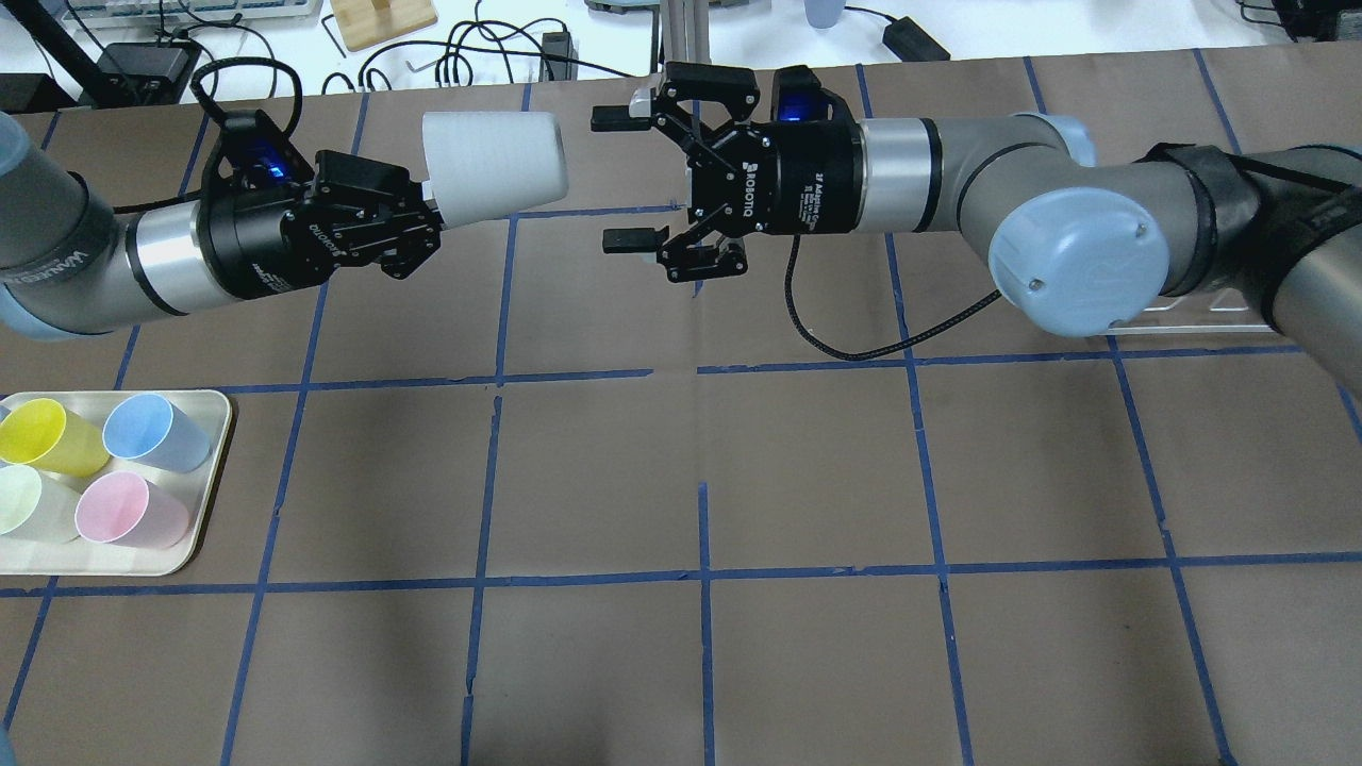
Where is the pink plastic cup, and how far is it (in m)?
(117, 506), 0.813 m
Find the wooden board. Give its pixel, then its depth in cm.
(362, 23), 126.2 cm
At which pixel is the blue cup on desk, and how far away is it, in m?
(821, 14), 1.187 m
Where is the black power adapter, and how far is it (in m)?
(911, 43), 1.153 m
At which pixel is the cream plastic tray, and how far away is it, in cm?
(212, 410), 89.6 cm
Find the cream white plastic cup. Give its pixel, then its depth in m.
(39, 504), 0.784 m
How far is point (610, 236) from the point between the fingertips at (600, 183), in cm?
4.3
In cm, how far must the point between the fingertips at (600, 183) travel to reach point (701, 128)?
7.7
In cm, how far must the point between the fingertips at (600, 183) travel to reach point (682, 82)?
9.3
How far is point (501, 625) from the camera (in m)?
0.774
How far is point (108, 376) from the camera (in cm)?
92.8
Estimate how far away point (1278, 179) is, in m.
0.388
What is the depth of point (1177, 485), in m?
0.800
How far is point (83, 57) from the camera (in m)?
1.211
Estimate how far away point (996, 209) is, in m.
0.423
